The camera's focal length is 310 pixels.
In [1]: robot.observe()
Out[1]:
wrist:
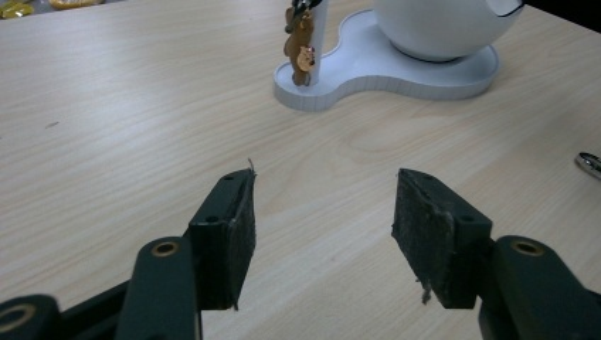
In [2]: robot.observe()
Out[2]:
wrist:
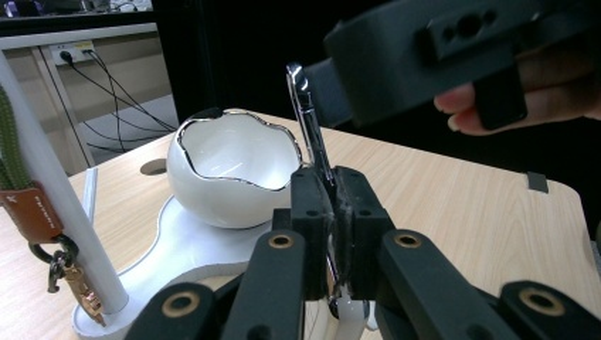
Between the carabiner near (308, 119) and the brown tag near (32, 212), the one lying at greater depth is the brown tag.
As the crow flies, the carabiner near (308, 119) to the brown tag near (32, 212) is 165 mm.
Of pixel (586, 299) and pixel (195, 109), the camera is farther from pixel (195, 109).
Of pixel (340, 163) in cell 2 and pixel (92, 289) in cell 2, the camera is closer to pixel (92, 289) in cell 2.
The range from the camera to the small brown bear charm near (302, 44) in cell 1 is 223 mm.
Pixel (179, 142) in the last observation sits 274 mm from the camera.
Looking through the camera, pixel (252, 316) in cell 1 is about 153 mm away.
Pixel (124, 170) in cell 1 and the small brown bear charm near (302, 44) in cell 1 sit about 152 mm from each other.
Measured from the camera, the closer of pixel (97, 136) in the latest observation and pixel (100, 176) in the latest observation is pixel (100, 176) in the latest observation.
